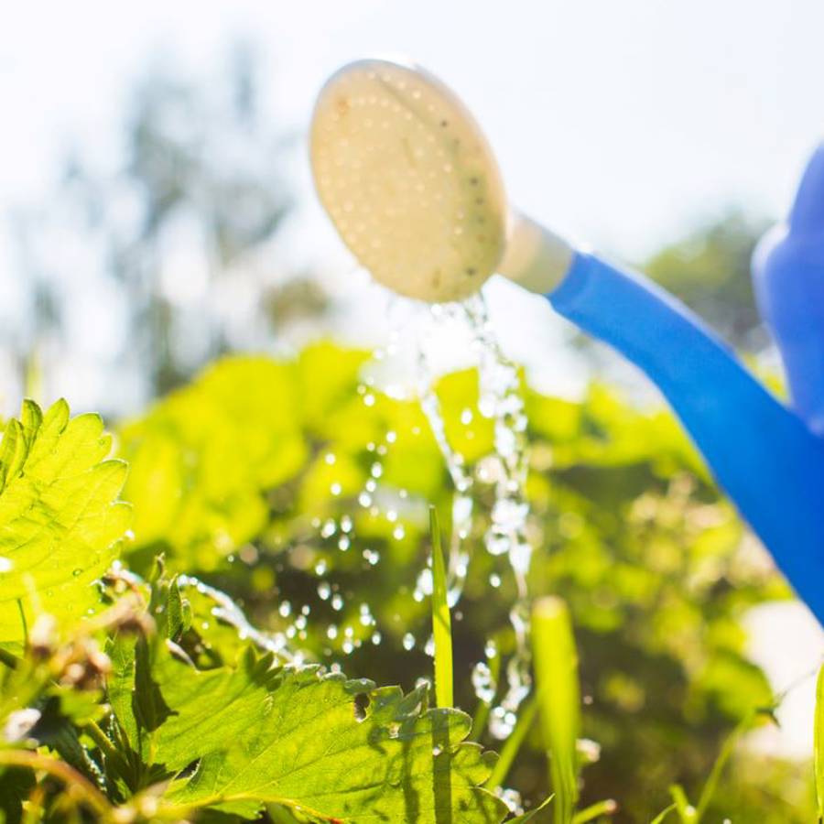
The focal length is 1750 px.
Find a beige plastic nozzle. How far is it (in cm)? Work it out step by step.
Pixel: (421, 188)
Edges: (326, 83), (533, 290)
Apparent span = sqrt((533 - 326)**2 + (290 - 83)**2) = 293 px
True span ~ 10.6 cm
Distance = focal length * true span / apparent span = 1750 * 10.6 / 293 = 63.3 cm
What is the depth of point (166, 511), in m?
0.590
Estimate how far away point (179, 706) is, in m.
0.387
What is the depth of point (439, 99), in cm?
61.4
